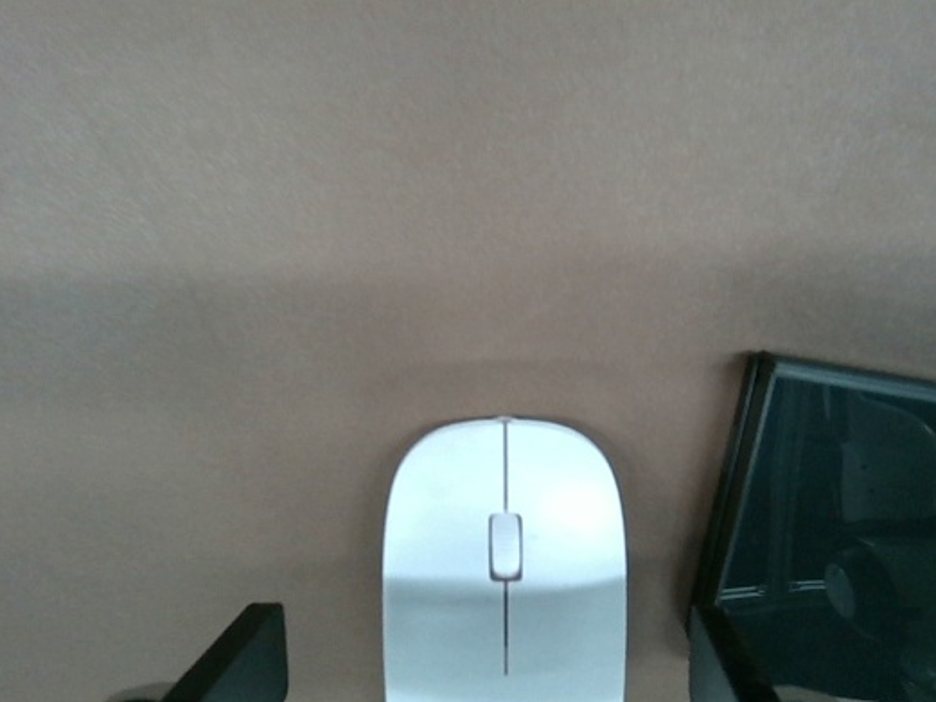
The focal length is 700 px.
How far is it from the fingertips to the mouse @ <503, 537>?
3.2 cm
